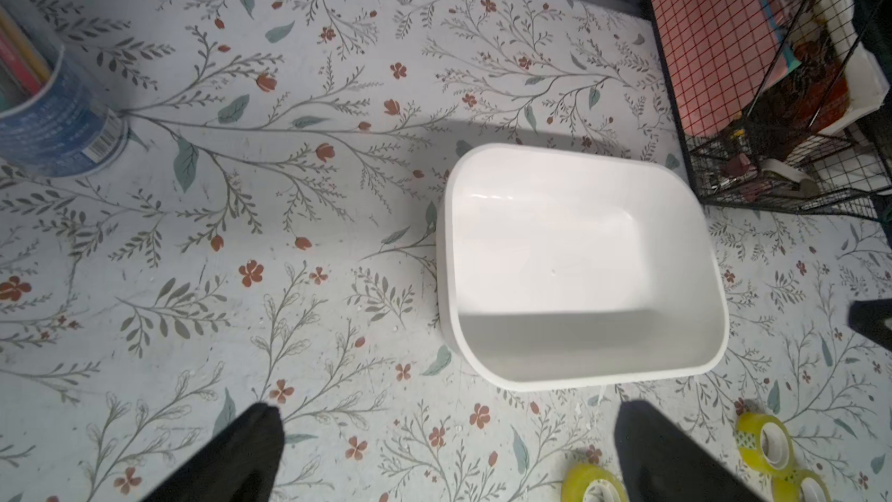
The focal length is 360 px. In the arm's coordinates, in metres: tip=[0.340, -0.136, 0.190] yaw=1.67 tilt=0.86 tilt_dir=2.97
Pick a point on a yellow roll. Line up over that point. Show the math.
Yellow roll: pixel (761, 435)
Where the gripper would land: (371, 380)
Error right in the image ≈ 0.381 m
Error up in the image ≈ -0.054 m
Image right, in the arm's axes = (cos(yaw), sin(yaw)) = (cos(1.67), sin(1.67)) = (-0.099, 0.995)
Image up, in the arm's axes = (-sin(yaw), cos(yaw)) = (-0.995, -0.099)
Move = error right · image right + error up · image up = 0.381 · (-0.099, 0.995) + (-0.054) · (-0.995, -0.099) = (0.016, 0.384) m
New position = tip + move = (0.340, -0.136) + (0.016, 0.384) = (0.356, 0.248) m
Distance to move = √(0.016² + 0.384²) = 0.384 m
Lined up to begin with (within 0.02 m)? 0.384 ≥ 0.02, so no
